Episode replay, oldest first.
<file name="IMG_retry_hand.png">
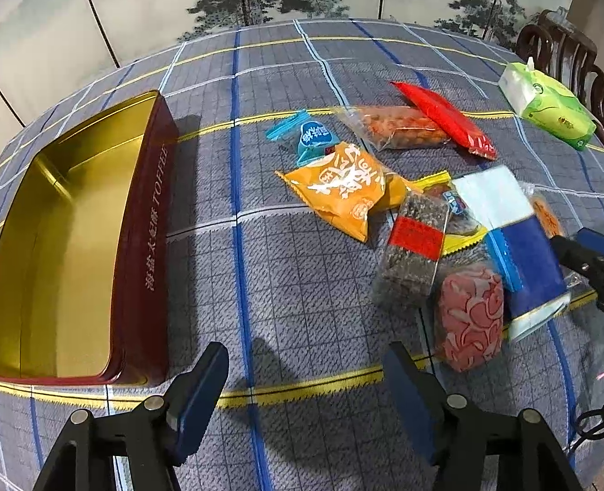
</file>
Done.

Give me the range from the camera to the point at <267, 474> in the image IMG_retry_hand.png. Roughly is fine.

It's 11cm away.

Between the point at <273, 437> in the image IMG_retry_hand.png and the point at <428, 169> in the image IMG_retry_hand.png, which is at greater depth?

The point at <428, 169> in the image IMG_retry_hand.png sits farther back.

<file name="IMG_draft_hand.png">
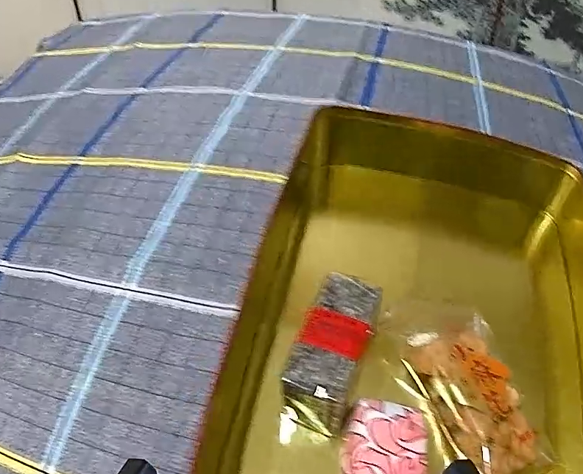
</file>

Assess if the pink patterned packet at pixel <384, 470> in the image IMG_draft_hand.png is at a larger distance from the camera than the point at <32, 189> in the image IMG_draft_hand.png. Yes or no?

No

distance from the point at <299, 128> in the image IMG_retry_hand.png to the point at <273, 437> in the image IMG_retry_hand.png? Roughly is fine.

Roughly 20cm in a straight line.

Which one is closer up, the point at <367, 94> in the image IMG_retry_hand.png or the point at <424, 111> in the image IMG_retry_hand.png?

It looks like the point at <424, 111> in the image IMG_retry_hand.png is nearer.

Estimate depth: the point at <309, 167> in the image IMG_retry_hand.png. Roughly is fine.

Its depth is about 16cm.

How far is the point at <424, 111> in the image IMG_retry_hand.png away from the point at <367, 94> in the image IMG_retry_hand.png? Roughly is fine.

Looks like 7cm.

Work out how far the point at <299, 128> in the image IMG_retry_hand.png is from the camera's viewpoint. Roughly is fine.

The point at <299, 128> in the image IMG_retry_hand.png sits about 19cm away.

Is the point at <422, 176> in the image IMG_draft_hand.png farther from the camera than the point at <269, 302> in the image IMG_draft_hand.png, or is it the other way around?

I think the point at <422, 176> in the image IMG_draft_hand.png.

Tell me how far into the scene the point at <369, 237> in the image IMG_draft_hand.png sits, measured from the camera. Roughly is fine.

The camera is 26cm from the point at <369, 237> in the image IMG_draft_hand.png.

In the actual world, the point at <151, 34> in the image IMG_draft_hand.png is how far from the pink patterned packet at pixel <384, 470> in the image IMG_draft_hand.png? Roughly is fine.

Best guess: 54cm.

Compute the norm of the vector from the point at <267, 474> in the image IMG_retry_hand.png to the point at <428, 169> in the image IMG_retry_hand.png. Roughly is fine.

Somewhere around 23cm.

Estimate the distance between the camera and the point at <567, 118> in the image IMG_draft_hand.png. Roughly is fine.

About 39cm.

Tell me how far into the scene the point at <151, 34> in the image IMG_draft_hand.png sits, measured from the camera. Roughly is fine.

Its depth is about 50cm.

